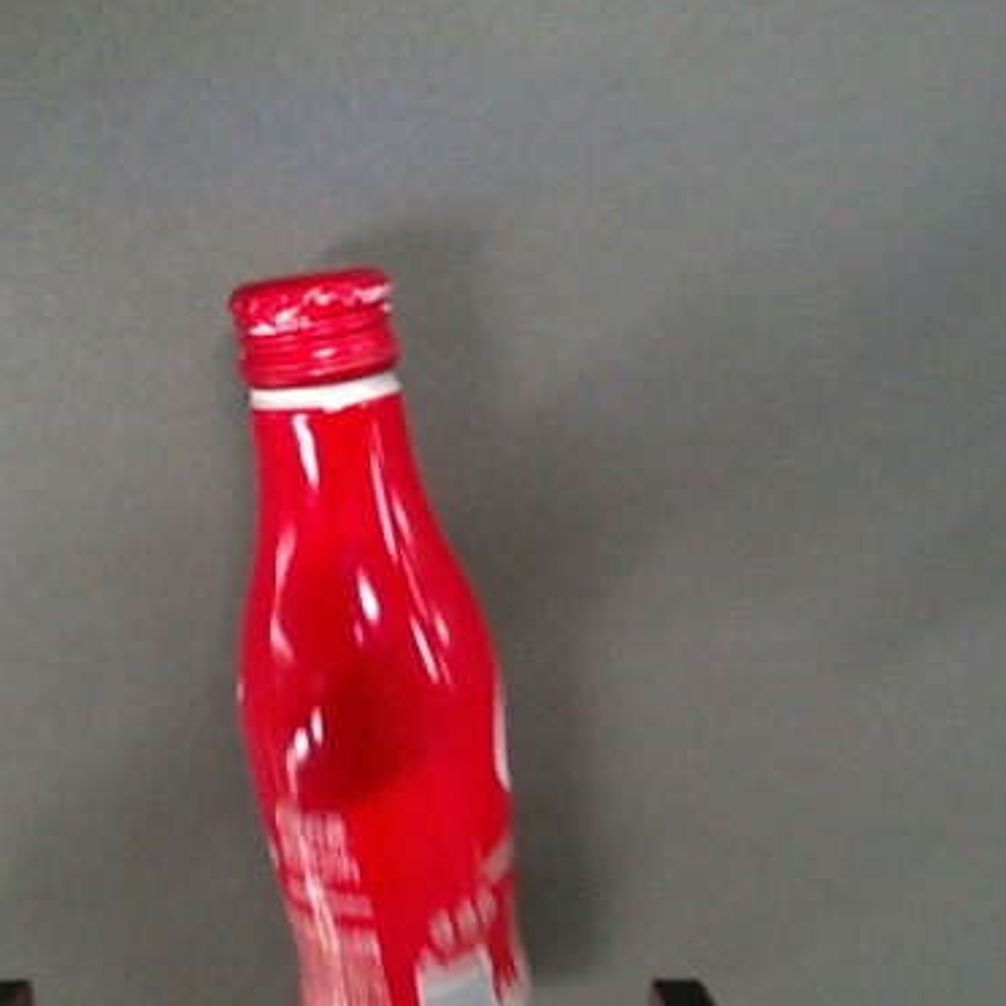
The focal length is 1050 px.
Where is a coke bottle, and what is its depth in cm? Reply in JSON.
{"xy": [369, 669], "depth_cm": 18.1}
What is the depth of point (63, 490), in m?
0.212
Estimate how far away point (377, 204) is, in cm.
19.4
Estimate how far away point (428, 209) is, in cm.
19.5
